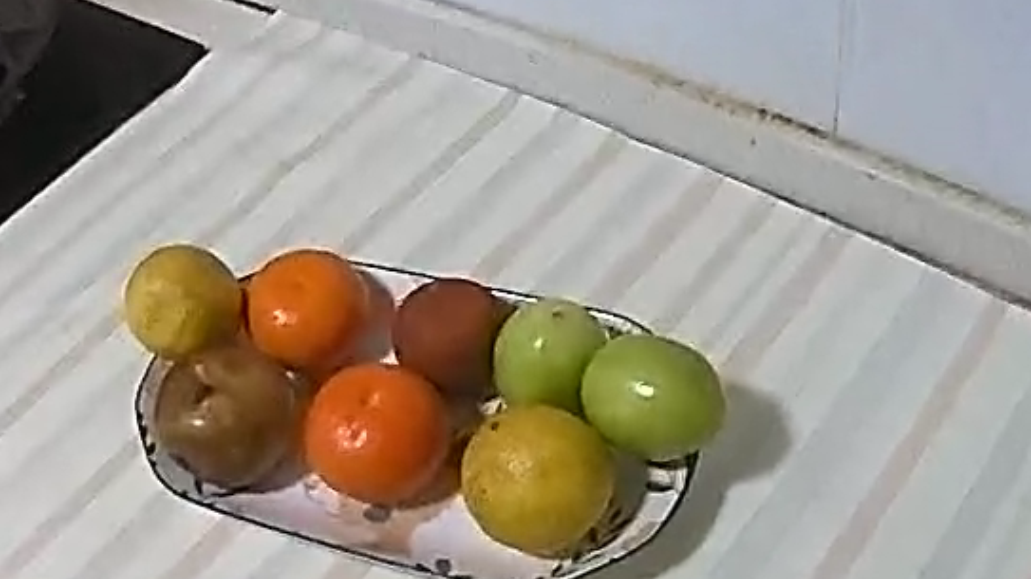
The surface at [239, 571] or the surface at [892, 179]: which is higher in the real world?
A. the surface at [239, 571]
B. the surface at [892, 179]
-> B
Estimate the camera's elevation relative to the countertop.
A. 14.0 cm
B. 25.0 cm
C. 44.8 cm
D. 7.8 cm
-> C
